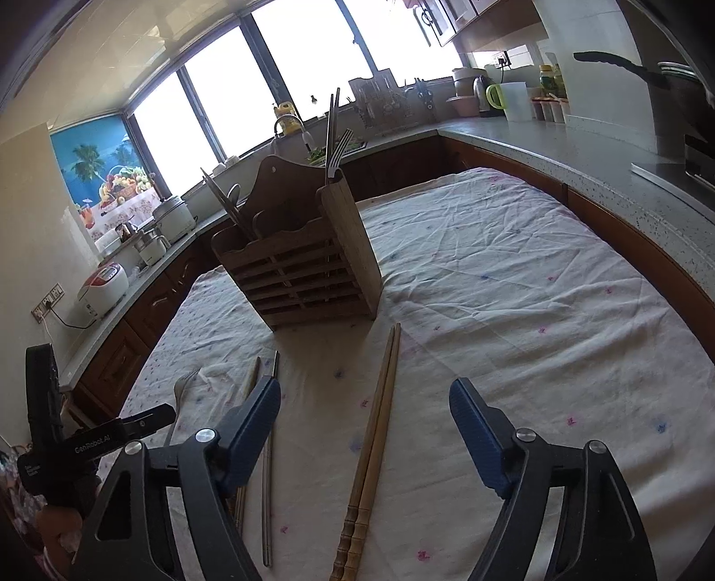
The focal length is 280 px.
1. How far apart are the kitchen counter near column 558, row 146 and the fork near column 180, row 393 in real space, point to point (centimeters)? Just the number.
76.4
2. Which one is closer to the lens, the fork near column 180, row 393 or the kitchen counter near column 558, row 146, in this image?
fork
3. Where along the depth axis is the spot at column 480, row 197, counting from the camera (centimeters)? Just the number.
41.1
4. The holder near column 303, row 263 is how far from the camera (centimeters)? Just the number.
25.7
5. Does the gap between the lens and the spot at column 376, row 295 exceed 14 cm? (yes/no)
yes
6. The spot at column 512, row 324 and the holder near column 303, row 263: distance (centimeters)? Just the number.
19.7
